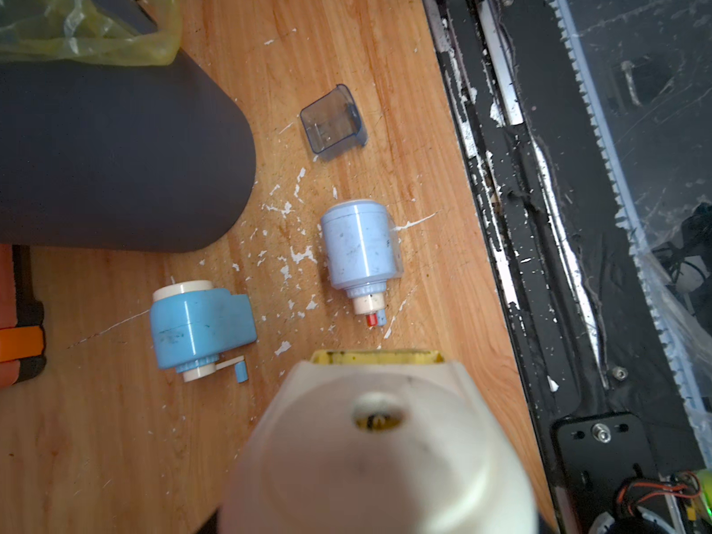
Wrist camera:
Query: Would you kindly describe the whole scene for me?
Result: A wood-grain surface holds two blue plastic objects, a small clear grey container and a scattering of white flakes. A dark bin with a translucent yellow liner is at the upper left, and a worn black edge with wiring and clear plastic runs along the right. A cream-coloured gripper reaches in from the bottom.
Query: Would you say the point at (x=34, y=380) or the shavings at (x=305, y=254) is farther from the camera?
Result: The point at (x=34, y=380).
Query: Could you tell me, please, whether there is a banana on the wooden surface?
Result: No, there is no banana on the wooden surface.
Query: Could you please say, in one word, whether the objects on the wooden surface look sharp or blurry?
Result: Sharp
